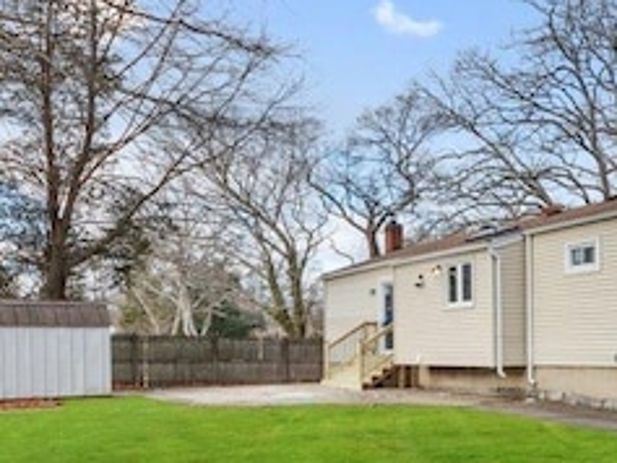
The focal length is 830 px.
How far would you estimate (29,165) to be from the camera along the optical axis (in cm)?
2475

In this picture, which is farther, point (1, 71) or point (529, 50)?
point (529, 50)

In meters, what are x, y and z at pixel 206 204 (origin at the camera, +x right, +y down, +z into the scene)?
(-3.20, -0.87, 30.03)

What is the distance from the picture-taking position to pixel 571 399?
14.5 meters

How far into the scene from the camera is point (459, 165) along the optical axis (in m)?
29.7

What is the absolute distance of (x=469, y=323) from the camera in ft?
56.0

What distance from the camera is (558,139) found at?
28.0 m

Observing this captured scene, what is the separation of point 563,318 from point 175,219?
50.3 ft

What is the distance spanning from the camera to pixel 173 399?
18.1 metres

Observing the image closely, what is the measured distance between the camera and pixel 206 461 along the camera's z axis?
8917 mm

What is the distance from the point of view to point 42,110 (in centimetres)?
2401

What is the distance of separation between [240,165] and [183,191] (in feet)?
10.6

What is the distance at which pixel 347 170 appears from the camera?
1299 inches

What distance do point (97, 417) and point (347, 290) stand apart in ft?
34.3

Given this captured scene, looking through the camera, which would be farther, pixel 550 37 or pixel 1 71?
pixel 550 37

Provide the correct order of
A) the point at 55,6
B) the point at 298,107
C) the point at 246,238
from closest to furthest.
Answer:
the point at 55,6, the point at 298,107, the point at 246,238

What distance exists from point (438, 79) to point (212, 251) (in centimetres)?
1052

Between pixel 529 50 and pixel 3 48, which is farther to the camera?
pixel 529 50

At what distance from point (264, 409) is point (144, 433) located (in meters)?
2.97

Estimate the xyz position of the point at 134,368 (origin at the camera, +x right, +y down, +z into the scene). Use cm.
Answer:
(-443, 370, 2373)

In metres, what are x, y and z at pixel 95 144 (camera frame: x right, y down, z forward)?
(-5.55, -2.32, 24.98)

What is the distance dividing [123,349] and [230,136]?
659 cm

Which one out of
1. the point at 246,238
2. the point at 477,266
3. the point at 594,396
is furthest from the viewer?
the point at 246,238
